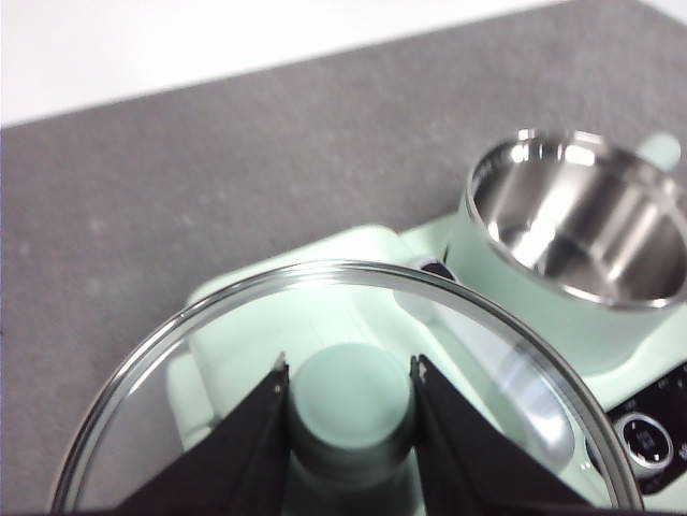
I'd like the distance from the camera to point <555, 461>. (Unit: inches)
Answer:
about 5.8 inches
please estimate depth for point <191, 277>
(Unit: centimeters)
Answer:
about 43.9 centimeters
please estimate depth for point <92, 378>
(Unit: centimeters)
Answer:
about 37.1 centimeters
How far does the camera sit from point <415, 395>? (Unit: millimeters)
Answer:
about 108 millimeters
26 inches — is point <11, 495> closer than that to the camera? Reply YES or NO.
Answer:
YES
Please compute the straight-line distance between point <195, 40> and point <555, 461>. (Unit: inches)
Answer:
about 23.9 inches
